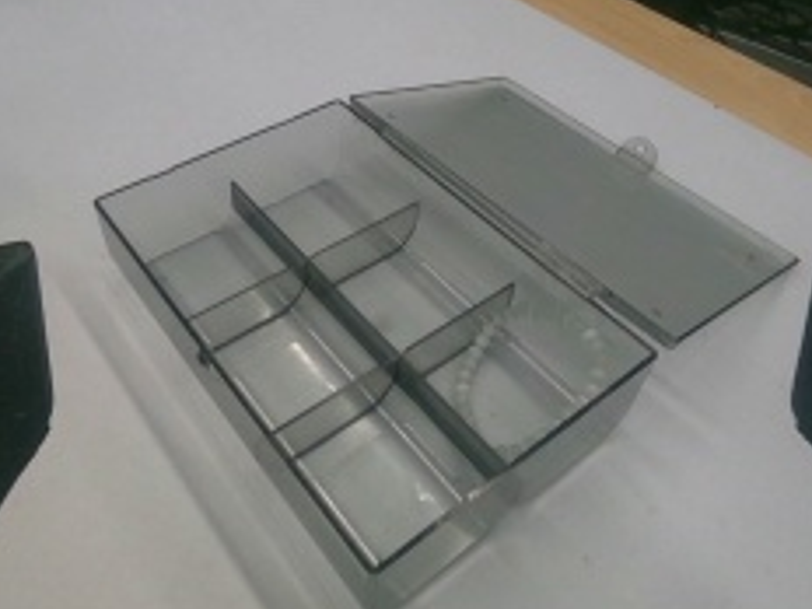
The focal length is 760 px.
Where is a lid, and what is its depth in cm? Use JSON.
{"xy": [638, 243], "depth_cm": 35.3}
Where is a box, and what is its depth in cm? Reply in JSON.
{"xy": [411, 267], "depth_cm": 33.8}
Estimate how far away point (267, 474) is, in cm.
26.1
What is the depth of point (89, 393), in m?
0.29
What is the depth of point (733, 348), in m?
0.31
